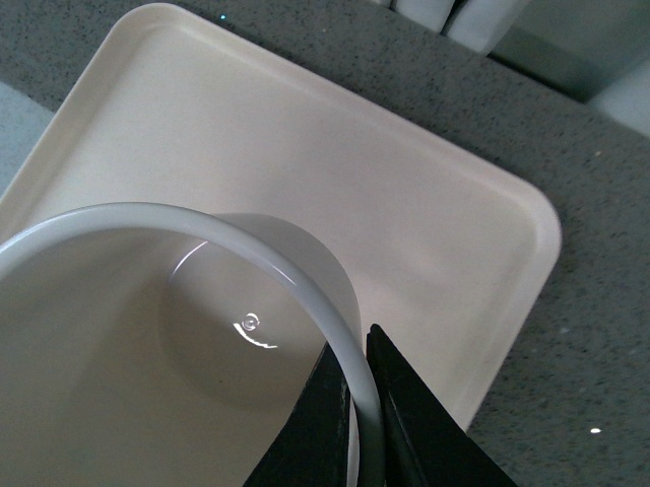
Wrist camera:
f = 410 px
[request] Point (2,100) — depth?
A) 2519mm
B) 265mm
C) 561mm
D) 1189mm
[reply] B
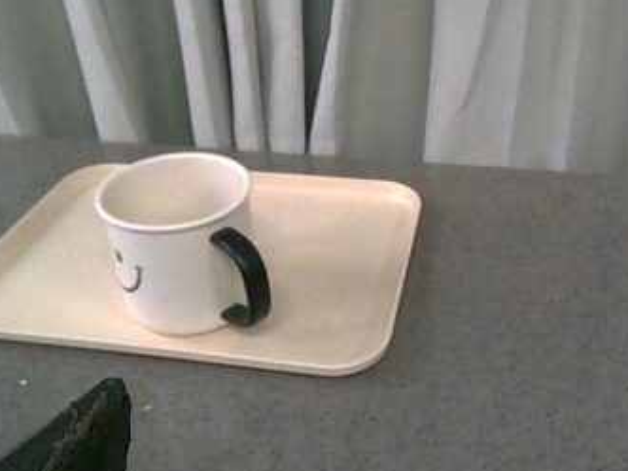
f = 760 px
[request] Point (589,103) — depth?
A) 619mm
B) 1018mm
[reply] A
